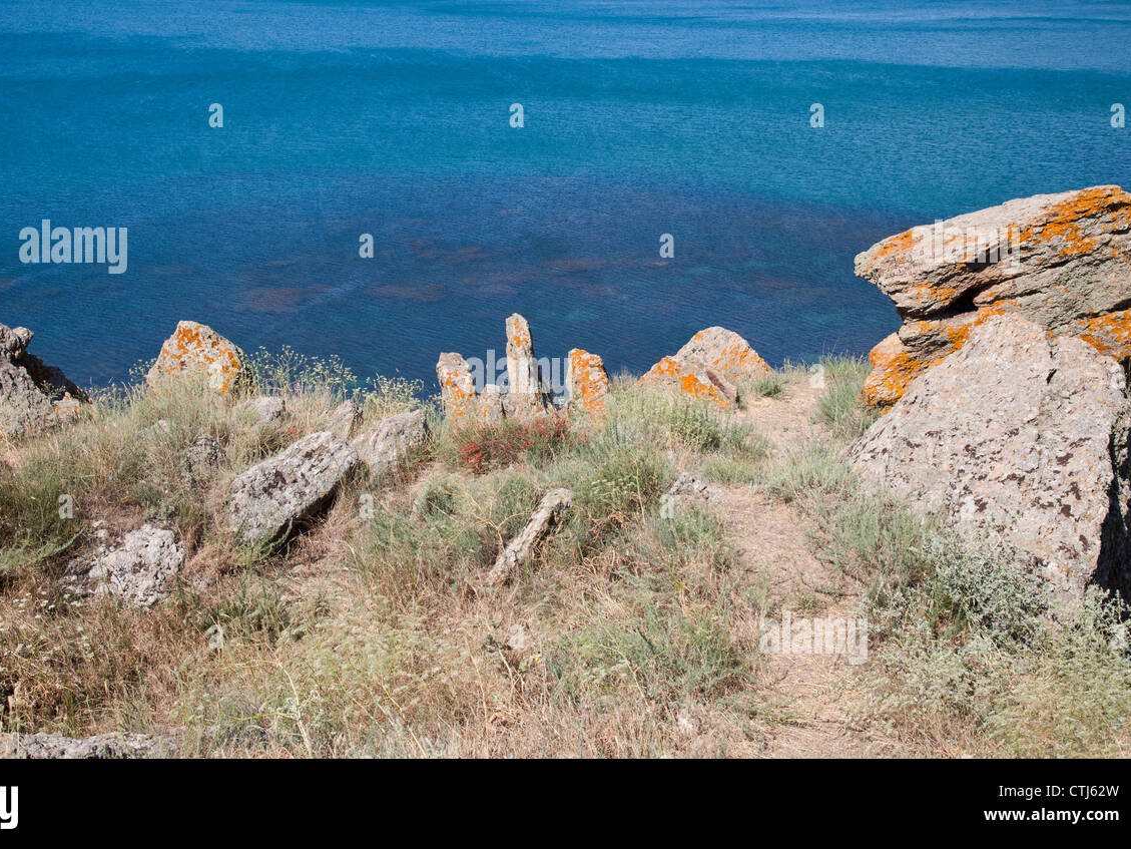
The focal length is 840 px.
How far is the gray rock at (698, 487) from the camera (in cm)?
596.9
